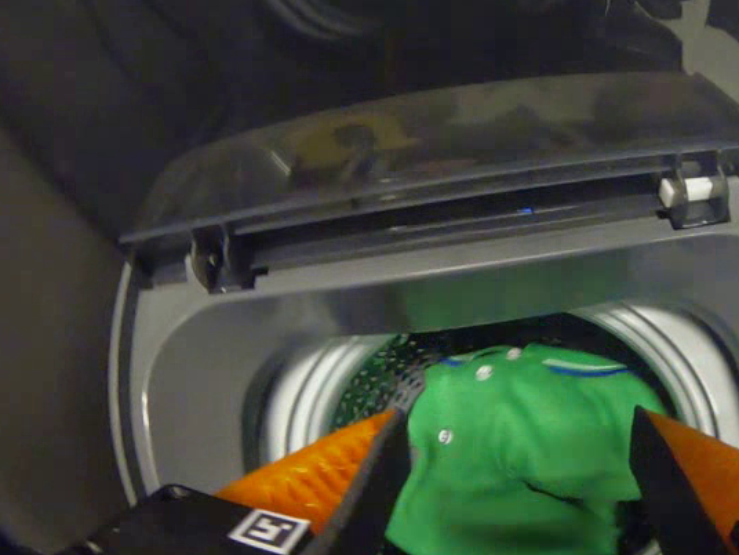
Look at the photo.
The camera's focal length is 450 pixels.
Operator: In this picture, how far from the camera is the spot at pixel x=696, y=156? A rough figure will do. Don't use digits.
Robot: One hundred fifty-six millimetres.
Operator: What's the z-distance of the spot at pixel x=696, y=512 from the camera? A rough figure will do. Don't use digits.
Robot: Sixty-seven millimetres.
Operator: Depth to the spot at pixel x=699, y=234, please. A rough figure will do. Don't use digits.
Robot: One hundred fifty-one millimetres.
